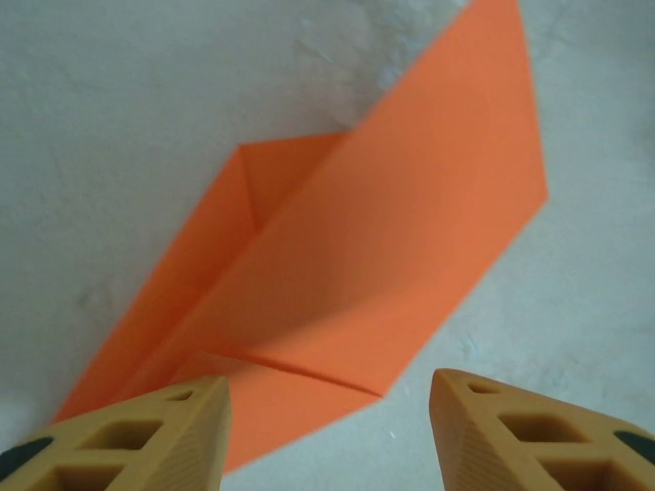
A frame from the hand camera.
More than 4.8cm between the camera and pixel (39,63)? (yes/no)
=> Yes.
How far is pixel (292,49) from where the picture was taken?
=> 11.8cm.
Need to know the nearer one: pixel (591,364) or pixel (273,79).
=> Pixel (273,79).
Please tell me the depth of pixel (653,180) as seen from the camera.
=> 22.8cm.
dist pixel (591,364) to pixel (653,180)?
=> 11.2cm.
If I'm looking through this camera, how far away is pixel (30,264)?
=> 9.5cm.
Determine whether pixel (400,258) is located at a distance greater than 8.7cm from the camera. (yes/no)
=> Yes.
